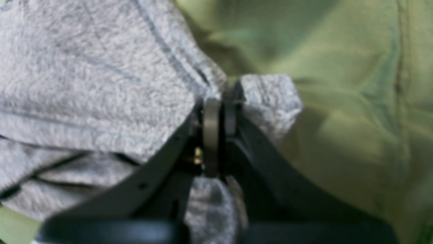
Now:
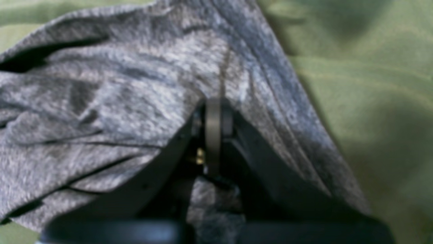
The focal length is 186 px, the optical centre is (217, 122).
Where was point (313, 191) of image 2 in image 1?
on the gripper
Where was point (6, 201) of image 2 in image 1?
out of view
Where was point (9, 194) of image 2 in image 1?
out of view
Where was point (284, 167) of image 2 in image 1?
on the gripper
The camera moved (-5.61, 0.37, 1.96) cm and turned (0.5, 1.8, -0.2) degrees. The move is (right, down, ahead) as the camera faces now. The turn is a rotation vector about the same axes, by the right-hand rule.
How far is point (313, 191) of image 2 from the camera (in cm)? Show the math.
Same point in image 1: it moves with the camera, so can't triangulate
Estimated depth: about 5.8 cm
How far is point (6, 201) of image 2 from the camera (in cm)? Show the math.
Same point in image 1: out of view, so can't triangulate
Estimated depth: about 11.7 cm
